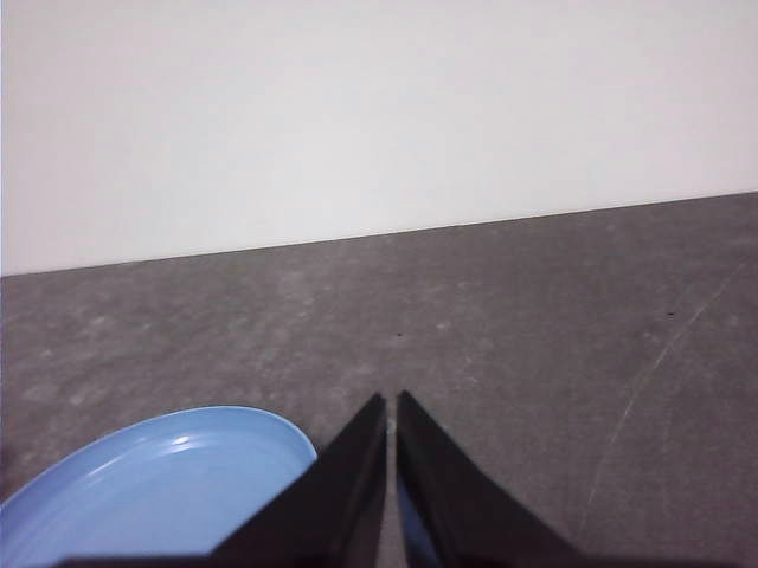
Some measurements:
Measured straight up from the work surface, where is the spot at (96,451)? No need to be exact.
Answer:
23 millimetres
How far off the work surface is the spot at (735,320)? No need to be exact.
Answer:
0 millimetres
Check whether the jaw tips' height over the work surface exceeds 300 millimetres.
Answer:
Nope
